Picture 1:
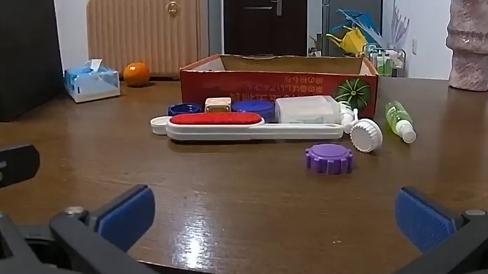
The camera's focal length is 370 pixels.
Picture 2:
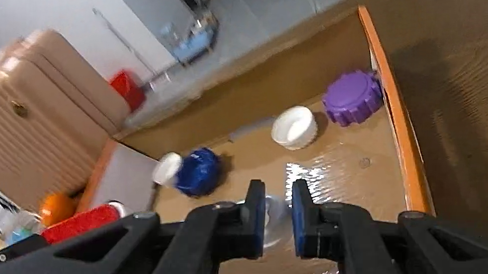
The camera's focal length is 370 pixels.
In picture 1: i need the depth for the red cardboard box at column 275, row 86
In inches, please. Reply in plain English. Looking through the camera, the red cardboard box at column 275, row 86 is about 23.7 inches away.
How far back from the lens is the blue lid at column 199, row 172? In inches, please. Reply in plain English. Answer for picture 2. The scene depth at the blue lid at column 199, row 172 is 14.0 inches.
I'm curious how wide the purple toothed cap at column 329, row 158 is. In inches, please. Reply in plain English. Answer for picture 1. The span of the purple toothed cap at column 329, row 158 from edge to edge is 2.1 inches.
